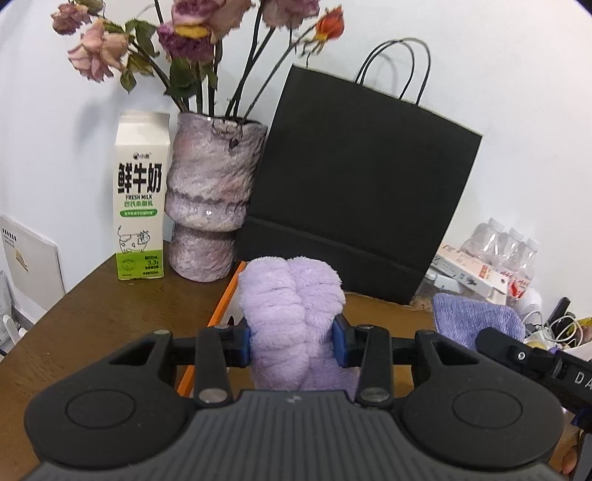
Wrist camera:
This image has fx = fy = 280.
(1) Which is further off, the spot at 374,116 or the spot at 303,286?
Solution: the spot at 374,116
(2) What's the z-distance of the spot at 455,312 from the camera? Roughly is fine. Spell it out.
Solution: eighteen centimetres
(3) How far is the spot at 182,139 from where the picture was taken? Roughly is fine. Spell it out.
Solution: thirty centimetres
(4) Is the spot at 409,333 less than 80 centimetres out from the lens?
Solution: yep
(5) How far is the spot at 374,116 from the spot at 182,139? Roughly is fine. Spell it out.
Solution: twenty-three centimetres
(6) How much distance lies between the spot at 118,306 and the spot at 303,286, point to point? Roughly is fine. Spell it out.
Solution: twenty-nine centimetres
(7) Let me know the depth of the spot at 118,306. Roughly is fine. Spell it out.
Solution: thirty centimetres
(8) Let me know the depth of the spot at 347,33. Roughly is fine. Spell it out.
Solution: thirty-two centimetres
